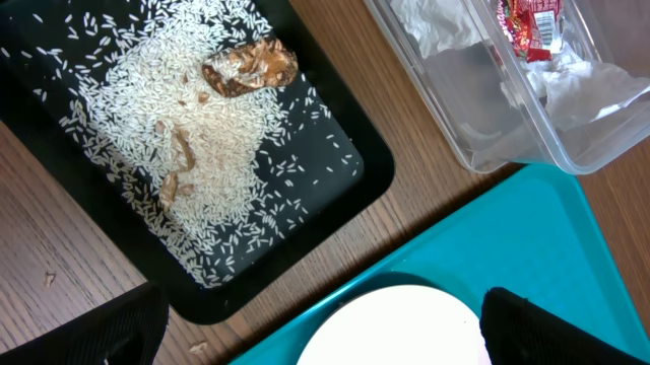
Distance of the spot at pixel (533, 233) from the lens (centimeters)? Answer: That's 32 cm.
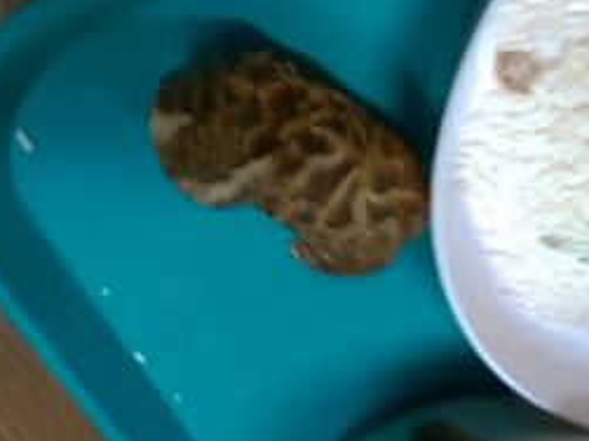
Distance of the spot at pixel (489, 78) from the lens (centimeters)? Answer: That's 17 cm.
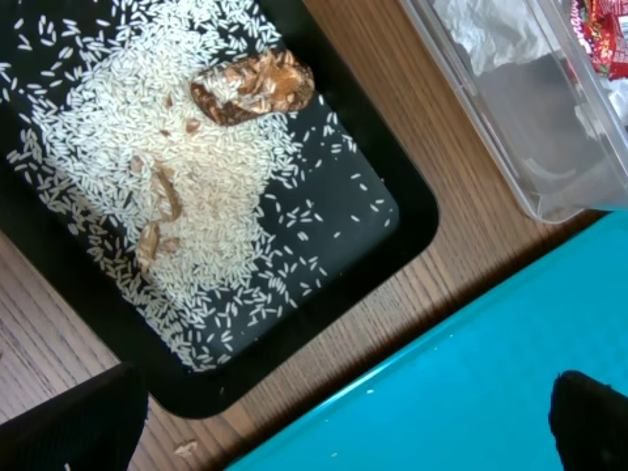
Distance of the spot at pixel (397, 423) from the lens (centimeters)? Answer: That's 28 cm.
